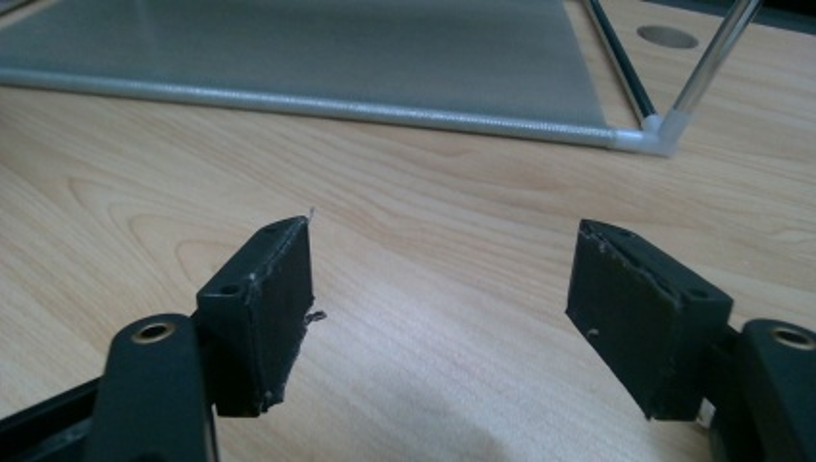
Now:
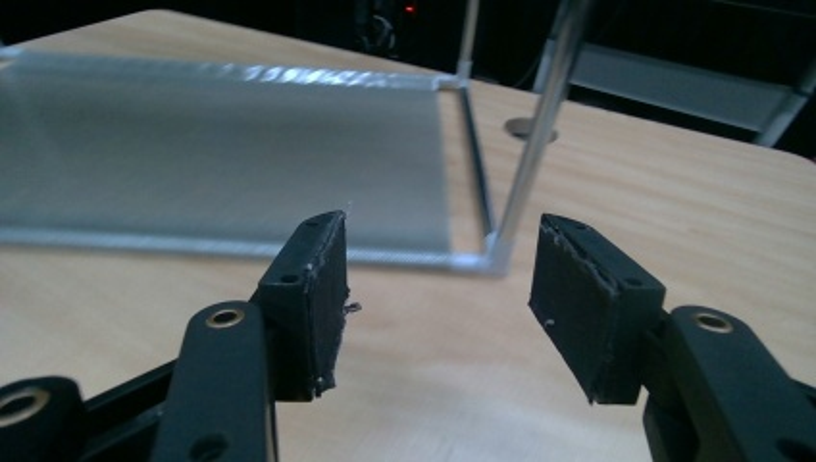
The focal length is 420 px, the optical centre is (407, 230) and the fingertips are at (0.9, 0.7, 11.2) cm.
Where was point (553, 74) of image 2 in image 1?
out of view
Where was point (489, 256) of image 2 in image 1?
[657, 134]
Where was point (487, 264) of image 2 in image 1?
[653, 143]
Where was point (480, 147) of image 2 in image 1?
[620, 49]
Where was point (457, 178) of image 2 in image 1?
[598, 73]
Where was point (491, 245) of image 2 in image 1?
[656, 125]
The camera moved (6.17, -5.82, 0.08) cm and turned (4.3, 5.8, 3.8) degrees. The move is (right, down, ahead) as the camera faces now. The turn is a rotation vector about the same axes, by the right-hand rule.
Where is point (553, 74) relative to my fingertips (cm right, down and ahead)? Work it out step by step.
Same point in image 1: out of view, so can't triangulate
Depth ~ 17.9 cm
Right of the camera = (x - centre x) * depth / focal length = (553 - 407) * 17.9 / 420 = 6.2 cm
Down from the camera = (y - centre y) * depth / focal length = (74 - 230) * 17.9 / 420 = -6.6 cm
From the fingertips = (right, down, depth) - fingertips = (6.2, -6.6, 17.9) - (0.9, 0.7, 11.2) = (5.3, -7.3, 6.7) cm
Between the fingers? no
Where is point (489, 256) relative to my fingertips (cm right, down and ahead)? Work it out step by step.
Same point in image 1: (657, 134)
Lens distortion: small
With the camera's turn undone = (657, 134) rotated by (-4.3, -5.8, -3.8) degrees = (594, 157)
Parallax in x = 594 - 489 = 105 px
Pixels from centre = 594 - 407 = 187 px
Depth = (focal length * move right - pixels from centre * move ahead) / parallax = (420 * 6.17 - 187 * 0.08) / 105 = (2591.4 - 14.96) / 105 = 2576.44 / 105 = 24.5 cm
Right of the camera = (x - centre x) * depth / focal length = (489 - 407) * 24.5 / 420 = 4.8 cm
Down from the camera = (y - centre y) * depth / focal length = (256 - 230) * 24.5 / 420 = 1.5 cm
From the fingertips = (right, down, depth) - fingertips = (4.8, 1.5, 24.5) - (0.9, 0.7, 11.2) = (3.9, 0.8, 13.3) cm
Between the fingers? no
